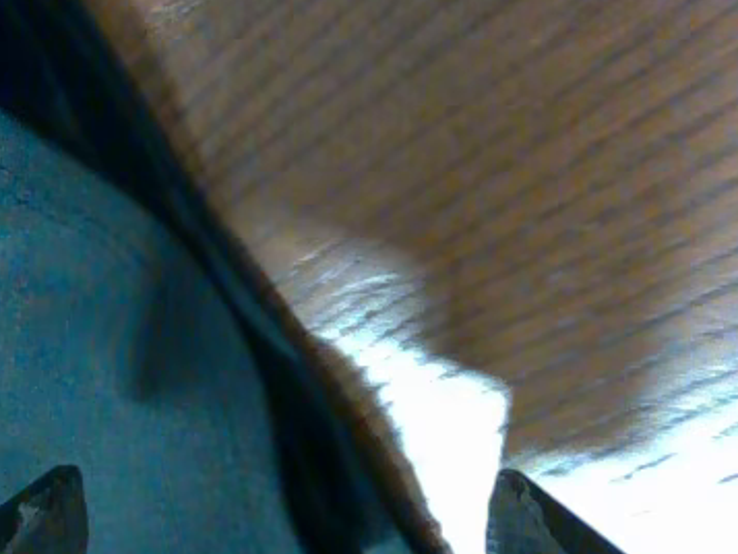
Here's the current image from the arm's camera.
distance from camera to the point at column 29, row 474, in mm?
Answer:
About 122 millimeters from the camera.
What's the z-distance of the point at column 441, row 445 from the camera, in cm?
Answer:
Maybe 10.8 centimeters.
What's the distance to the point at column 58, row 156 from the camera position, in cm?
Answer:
10.0 centimeters from the camera.
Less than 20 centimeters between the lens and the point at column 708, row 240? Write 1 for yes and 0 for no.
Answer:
1
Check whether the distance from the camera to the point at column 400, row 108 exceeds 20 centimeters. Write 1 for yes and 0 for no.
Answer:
0
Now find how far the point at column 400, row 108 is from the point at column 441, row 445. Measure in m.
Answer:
About 0.052 meters apart.
